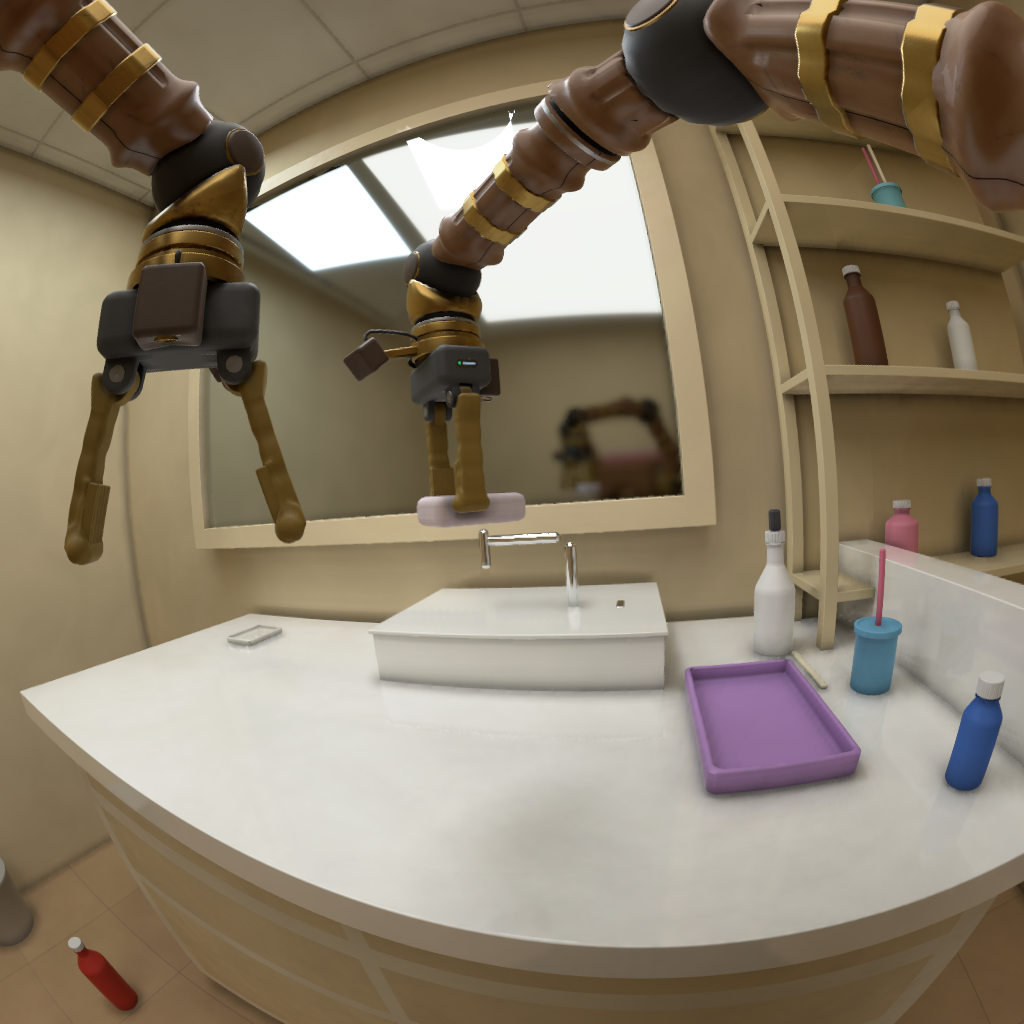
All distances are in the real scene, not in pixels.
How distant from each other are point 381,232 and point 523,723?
1.112m

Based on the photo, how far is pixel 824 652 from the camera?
600 millimetres

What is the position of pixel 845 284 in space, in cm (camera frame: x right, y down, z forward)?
(68.9, -47.0, 69.2)

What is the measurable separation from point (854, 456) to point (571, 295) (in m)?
0.661

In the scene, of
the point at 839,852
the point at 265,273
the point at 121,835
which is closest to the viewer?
the point at 839,852

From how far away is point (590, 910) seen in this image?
23.5 cm

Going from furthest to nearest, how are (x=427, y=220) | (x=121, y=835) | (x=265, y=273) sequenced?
(x=265, y=273), (x=427, y=220), (x=121, y=835)

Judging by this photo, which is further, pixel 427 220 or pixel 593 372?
pixel 427 220

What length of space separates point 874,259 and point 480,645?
1108 millimetres

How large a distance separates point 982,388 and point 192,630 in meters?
2.305

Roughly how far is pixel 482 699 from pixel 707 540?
562 mm

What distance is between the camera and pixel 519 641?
0.640m

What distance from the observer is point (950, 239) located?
0.514m

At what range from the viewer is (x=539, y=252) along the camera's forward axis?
2.890 ft

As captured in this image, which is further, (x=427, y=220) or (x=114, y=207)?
(x=114, y=207)

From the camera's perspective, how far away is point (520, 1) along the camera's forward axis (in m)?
0.744

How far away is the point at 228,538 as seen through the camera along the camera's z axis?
44.17 inches

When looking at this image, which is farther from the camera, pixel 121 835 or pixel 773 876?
pixel 121 835

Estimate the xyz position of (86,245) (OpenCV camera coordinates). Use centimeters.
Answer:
(-169.7, -106.3, 104.0)

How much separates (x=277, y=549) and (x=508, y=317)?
86.8cm

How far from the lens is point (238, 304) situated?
180 millimetres

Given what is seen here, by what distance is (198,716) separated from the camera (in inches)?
20.91

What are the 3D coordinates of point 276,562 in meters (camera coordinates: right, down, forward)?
(-0.664, 0.142, 1.175)
